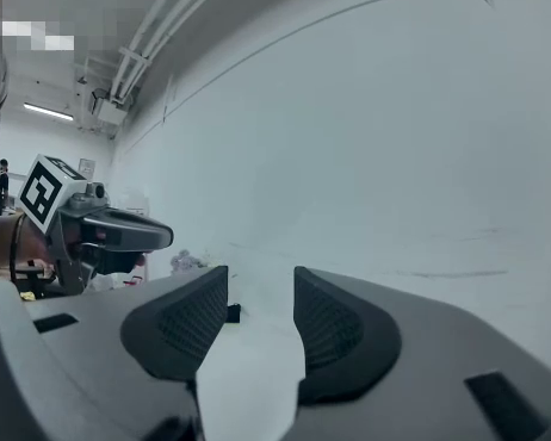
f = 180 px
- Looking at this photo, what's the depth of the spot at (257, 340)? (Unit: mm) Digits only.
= 747
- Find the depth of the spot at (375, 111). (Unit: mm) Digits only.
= 480
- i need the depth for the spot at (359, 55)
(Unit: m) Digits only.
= 0.474
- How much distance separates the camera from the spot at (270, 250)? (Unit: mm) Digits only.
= 716
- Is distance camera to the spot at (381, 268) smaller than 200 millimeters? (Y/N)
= N
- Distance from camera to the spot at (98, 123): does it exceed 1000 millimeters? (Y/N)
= Y
